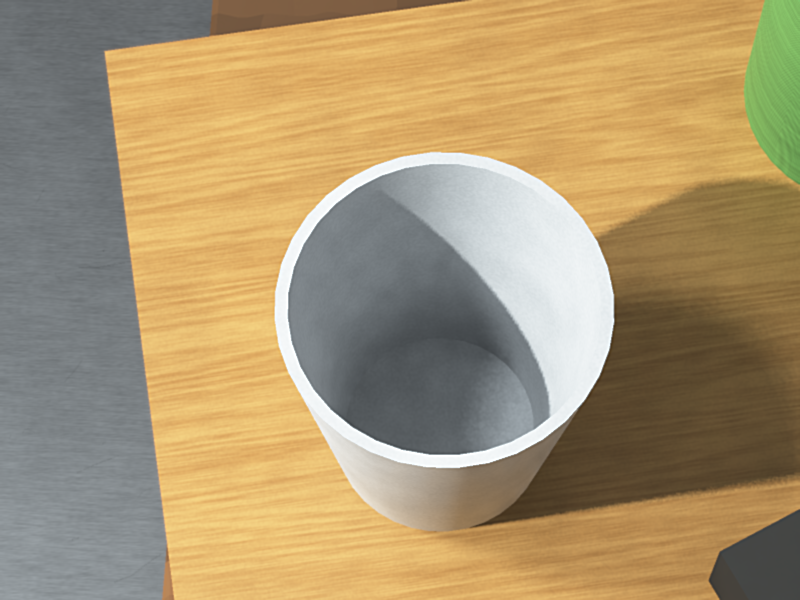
(1) What depth does the camera see the cup at [443, 331] at, in cm? Roughly is fine.
Solution: About 72 centimetres
(2) Identify whichever of the surface at [647, 154] and the surface at [65, 31] lies farther from the camera.
Solution: The surface at [65, 31]
(3) Which of these two is further from the camera: the surface at [458, 178], the surface at [656, 23]?
Solution: The surface at [656, 23]
